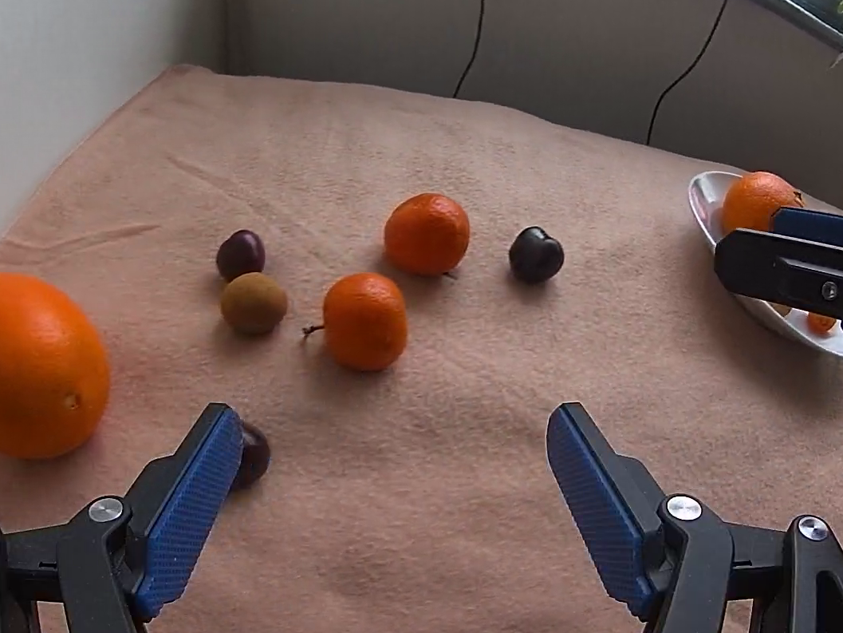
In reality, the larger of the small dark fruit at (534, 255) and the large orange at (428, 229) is the large orange.
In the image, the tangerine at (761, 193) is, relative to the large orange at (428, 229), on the right.
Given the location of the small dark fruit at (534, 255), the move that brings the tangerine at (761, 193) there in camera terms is 16.8 cm to the left, 4.3 cm down and 1.9 cm back.
